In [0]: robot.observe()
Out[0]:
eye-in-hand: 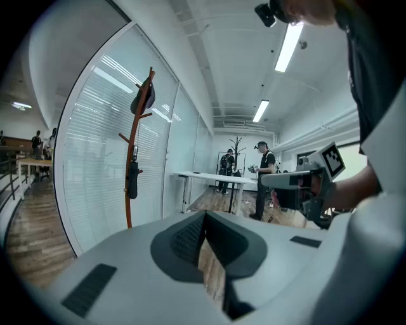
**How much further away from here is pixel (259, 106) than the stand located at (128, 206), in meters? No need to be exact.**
1.7 m.

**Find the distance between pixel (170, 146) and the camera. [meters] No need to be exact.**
1.3 m.

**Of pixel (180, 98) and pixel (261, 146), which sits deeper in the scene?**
Pixel (261, 146).

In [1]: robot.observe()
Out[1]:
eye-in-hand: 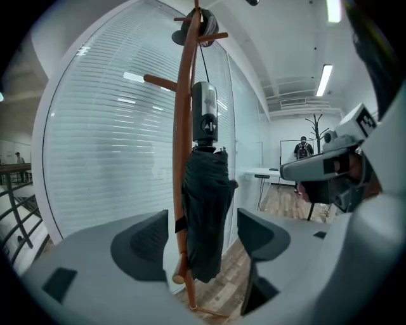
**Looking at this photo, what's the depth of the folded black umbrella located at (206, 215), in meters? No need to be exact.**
0.1 m.

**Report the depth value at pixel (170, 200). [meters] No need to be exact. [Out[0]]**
1.4 m.

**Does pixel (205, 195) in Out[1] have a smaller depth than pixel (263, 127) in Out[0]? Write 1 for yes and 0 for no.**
1

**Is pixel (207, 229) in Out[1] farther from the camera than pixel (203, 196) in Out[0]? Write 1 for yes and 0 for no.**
0

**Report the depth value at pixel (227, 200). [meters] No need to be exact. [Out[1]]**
0.1 m.

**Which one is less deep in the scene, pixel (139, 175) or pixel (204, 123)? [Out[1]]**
Pixel (204, 123).

